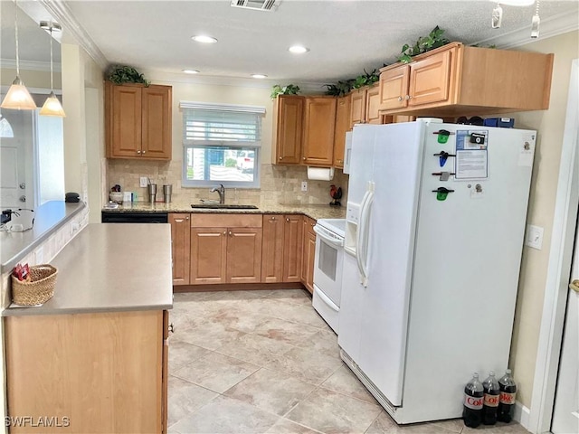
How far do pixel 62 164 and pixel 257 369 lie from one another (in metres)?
2.17

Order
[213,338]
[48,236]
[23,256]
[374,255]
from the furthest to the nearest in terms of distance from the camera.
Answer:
[213,338]
[374,255]
[48,236]
[23,256]

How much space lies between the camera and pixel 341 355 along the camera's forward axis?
3328 mm

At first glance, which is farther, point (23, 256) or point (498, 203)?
point (498, 203)

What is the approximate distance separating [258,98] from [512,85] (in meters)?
3.24

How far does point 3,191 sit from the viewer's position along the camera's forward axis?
2.61 m

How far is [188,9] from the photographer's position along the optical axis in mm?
2684

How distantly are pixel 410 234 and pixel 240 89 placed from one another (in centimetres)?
341

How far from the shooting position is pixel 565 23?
2381 mm

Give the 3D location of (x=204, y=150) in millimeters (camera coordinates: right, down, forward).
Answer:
(-989, -778, 5246)

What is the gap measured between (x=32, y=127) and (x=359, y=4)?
2.31 meters

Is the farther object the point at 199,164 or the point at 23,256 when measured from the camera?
the point at 199,164

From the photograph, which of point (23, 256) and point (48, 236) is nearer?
point (23, 256)

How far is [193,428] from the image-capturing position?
2465mm

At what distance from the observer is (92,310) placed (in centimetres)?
175

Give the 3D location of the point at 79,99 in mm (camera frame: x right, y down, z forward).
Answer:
(-1654, -928, 3527)

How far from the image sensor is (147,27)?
3129 millimetres

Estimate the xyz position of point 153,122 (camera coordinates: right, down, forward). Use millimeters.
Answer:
(-1438, -998, 4738)

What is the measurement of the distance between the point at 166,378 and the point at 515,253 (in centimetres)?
204

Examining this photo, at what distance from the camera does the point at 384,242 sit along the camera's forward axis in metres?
2.67

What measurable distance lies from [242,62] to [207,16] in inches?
56.5

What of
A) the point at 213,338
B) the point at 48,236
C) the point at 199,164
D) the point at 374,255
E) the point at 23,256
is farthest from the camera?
the point at 199,164

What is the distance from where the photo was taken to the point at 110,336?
5.86 ft
